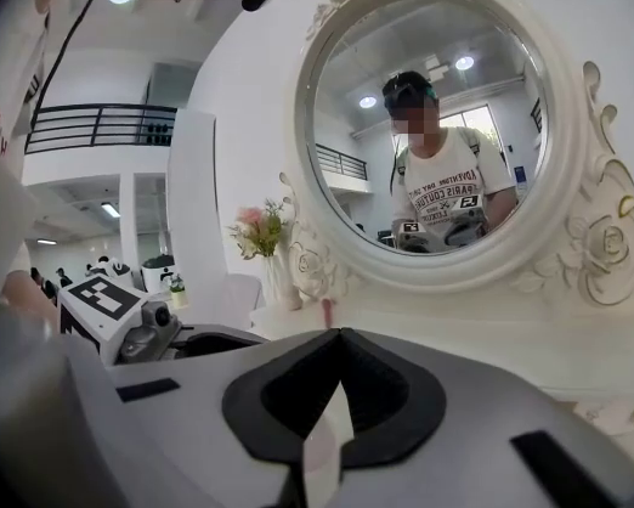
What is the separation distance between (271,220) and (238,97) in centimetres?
69.7

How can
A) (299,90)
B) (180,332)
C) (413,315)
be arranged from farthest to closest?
(299,90) > (413,315) > (180,332)

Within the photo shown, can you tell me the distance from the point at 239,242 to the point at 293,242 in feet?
0.482

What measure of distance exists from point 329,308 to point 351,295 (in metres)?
0.056

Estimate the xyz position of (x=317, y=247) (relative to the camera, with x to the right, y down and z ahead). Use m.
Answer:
(0.001, -0.015, 0.402)

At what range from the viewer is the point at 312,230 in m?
0.400

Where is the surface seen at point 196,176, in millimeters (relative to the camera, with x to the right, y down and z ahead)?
(-711, -429, 929)

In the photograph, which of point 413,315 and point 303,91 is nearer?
point 413,315

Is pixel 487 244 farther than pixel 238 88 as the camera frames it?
No

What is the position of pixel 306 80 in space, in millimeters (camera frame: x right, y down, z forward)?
(-39, -425, 345)

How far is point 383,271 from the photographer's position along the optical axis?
286 millimetres

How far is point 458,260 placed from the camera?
204mm

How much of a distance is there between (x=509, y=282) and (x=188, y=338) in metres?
0.374

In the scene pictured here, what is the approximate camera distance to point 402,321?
10.89 inches

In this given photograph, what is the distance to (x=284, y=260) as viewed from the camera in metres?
0.498

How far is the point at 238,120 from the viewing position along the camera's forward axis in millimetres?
657

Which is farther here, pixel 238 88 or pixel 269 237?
pixel 238 88

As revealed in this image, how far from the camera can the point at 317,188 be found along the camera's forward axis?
15.11 inches

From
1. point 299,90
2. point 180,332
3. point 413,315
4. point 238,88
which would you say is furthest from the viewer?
point 238,88

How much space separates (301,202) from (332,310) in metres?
0.243

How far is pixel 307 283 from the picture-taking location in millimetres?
430

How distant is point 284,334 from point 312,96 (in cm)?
54.1

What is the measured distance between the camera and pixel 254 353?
0.074 meters
